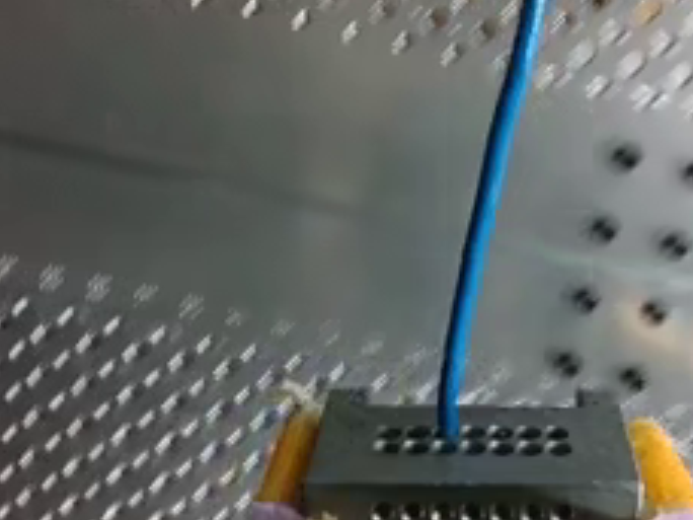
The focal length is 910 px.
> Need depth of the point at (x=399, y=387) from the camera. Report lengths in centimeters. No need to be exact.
The distance from the camera to the point at (x=399, y=387) is 40 cm.
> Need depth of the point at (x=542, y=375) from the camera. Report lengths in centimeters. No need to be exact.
The distance from the camera to the point at (x=542, y=375) is 39 cm.
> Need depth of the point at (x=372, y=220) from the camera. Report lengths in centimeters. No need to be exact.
The distance from the camera to the point at (x=372, y=220) is 38 cm.
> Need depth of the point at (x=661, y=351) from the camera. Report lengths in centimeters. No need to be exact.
The distance from the camera to the point at (x=661, y=351) is 38 cm.
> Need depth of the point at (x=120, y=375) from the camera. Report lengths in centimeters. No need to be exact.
The distance from the camera to the point at (x=120, y=375) is 42 cm.
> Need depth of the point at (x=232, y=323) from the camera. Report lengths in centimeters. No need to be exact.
The distance from the camera to the point at (x=232, y=323) is 41 cm.
